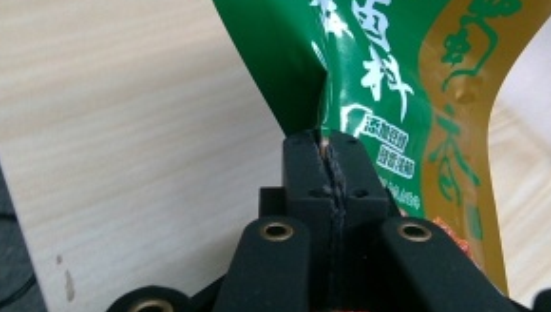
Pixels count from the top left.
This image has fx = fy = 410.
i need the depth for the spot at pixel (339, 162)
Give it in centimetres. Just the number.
9.3

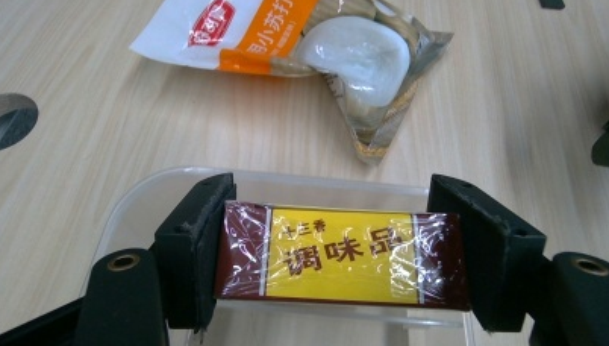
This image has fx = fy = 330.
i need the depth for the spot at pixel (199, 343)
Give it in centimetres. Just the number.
17.4

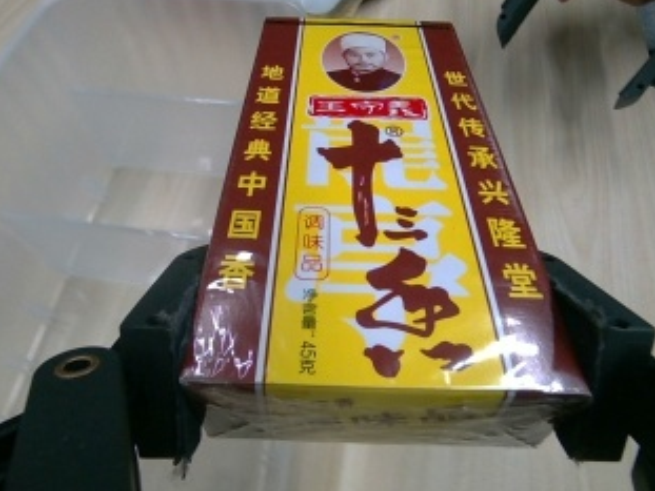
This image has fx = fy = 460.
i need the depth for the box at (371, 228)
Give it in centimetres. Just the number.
7.6

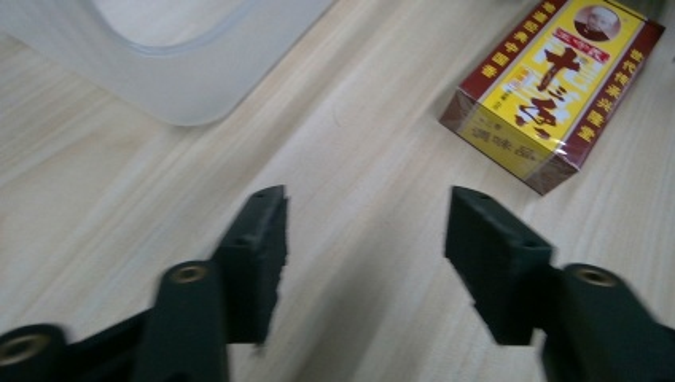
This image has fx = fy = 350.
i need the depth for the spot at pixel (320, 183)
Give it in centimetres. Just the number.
14.7

